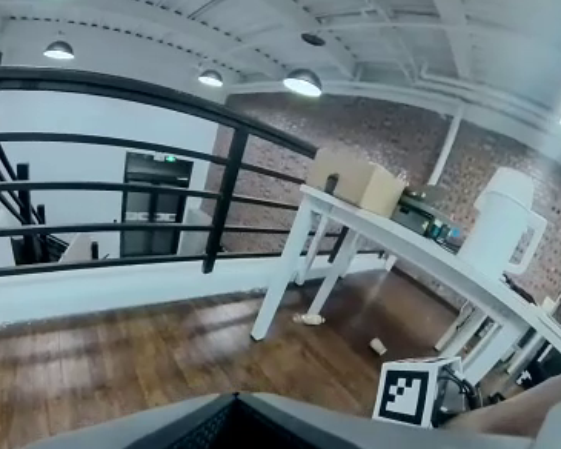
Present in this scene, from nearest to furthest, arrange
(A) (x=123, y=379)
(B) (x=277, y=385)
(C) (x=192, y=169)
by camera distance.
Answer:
1. (A) (x=123, y=379)
2. (B) (x=277, y=385)
3. (C) (x=192, y=169)

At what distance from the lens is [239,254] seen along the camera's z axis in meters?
1.47

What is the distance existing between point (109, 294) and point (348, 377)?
4.174ft

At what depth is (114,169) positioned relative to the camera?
14.674 feet

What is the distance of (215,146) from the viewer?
6.44 m

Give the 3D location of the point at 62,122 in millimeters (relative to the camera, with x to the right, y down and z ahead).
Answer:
(-4022, -2311, 3308)

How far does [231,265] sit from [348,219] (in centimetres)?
93.3

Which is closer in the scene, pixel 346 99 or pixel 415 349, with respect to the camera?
pixel 415 349

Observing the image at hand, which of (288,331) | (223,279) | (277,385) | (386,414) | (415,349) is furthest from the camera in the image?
(415,349)

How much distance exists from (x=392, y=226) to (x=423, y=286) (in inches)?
120.72

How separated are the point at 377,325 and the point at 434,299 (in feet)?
6.36

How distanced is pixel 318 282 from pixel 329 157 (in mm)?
1444

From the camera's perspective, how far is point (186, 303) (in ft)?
3.68

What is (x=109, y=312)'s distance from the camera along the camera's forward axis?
2.730 feet

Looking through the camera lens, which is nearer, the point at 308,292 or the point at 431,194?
the point at 431,194

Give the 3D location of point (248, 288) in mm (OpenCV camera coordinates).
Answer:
(-211, 427, 1517)

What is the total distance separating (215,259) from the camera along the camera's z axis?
4.599 ft

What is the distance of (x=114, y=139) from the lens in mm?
735

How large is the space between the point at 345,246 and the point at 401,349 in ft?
3.01

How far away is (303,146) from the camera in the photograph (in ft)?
4.70

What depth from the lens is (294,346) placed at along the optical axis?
1115 millimetres

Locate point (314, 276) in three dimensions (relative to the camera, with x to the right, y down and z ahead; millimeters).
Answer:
(311, 450, 2070)

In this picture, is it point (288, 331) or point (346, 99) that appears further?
point (346, 99)
